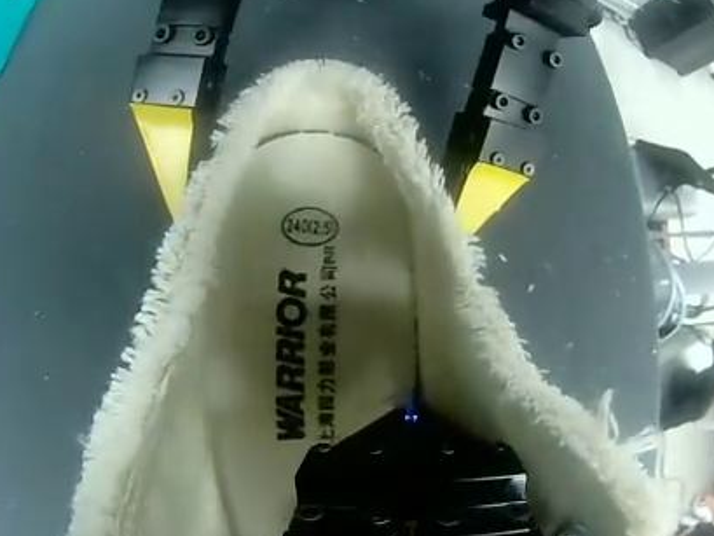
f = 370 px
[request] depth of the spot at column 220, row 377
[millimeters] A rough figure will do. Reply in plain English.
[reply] It's 101 mm away.
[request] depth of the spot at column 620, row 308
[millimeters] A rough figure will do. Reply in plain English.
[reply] It's 154 mm away.
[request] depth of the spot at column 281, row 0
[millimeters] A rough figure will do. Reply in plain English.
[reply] It's 143 mm away.
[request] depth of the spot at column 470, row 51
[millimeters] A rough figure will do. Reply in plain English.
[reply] It's 156 mm away.
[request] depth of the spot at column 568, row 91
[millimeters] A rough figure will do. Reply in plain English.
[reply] It's 165 mm away.
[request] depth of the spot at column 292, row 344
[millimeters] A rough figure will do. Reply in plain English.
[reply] It's 107 mm away.
